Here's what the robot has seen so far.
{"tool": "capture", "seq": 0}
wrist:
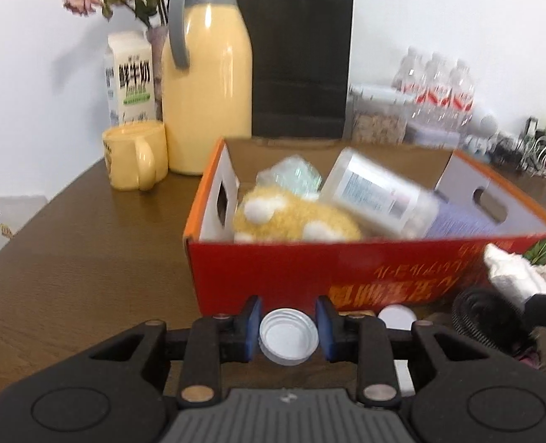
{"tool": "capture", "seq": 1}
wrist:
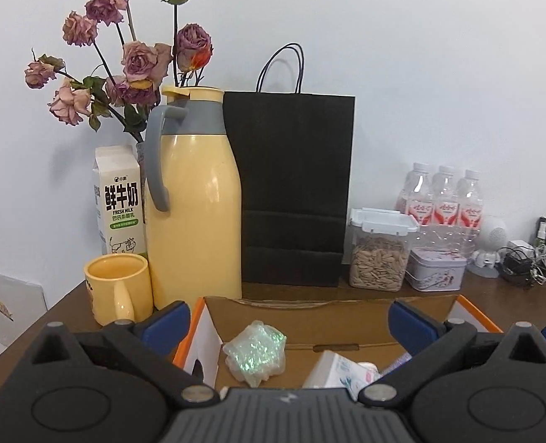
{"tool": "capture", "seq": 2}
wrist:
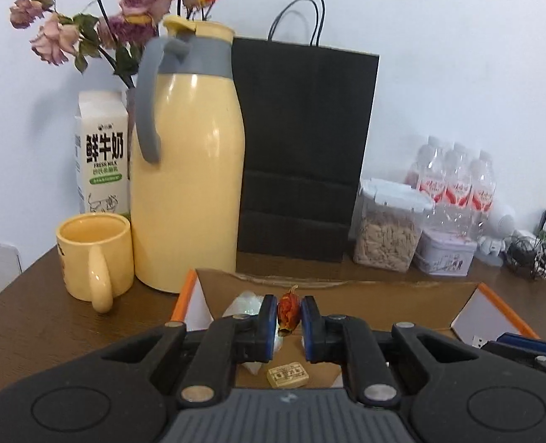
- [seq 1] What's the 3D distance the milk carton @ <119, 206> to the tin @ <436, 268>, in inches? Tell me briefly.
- About 22 inches.
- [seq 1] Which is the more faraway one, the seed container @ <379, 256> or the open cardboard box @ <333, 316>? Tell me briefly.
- The seed container, by depth.
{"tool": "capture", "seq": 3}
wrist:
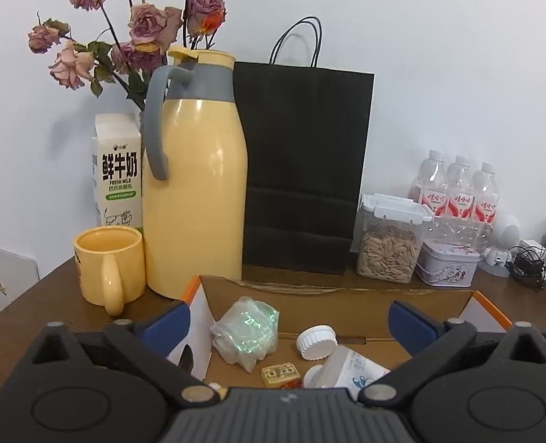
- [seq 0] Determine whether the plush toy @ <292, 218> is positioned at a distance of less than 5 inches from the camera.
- nope
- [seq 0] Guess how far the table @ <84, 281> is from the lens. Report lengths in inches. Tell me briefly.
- Around 10 inches.
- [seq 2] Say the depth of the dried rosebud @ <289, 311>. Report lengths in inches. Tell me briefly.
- Approximately 5 inches.
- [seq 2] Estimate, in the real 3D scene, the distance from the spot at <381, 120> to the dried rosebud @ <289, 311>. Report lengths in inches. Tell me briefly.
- Straight line: 19 inches.
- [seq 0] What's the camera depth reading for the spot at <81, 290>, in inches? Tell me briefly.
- Estimated at 9 inches.
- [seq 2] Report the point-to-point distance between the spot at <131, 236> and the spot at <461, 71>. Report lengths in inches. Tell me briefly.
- Around 25 inches.
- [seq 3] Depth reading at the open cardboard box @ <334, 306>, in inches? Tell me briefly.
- Looks like 13 inches.
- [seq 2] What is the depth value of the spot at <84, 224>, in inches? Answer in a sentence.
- It's 14 inches away.
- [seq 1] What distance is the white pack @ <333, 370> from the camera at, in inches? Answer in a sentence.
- The depth is 8 inches.
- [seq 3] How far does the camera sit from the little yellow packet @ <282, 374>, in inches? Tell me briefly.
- Looks like 10 inches.
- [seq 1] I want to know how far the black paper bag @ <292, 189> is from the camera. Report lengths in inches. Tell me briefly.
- 20 inches or so.
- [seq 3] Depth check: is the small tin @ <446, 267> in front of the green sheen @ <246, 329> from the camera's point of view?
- nope
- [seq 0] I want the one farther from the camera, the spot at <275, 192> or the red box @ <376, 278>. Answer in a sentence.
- The spot at <275, 192> sits farther back.
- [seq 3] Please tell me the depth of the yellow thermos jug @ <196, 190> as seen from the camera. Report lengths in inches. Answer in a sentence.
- The yellow thermos jug @ <196, 190> sits about 14 inches away.
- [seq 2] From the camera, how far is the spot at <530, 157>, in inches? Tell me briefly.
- Maybe 21 inches.
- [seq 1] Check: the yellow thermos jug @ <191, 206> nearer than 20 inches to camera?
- yep
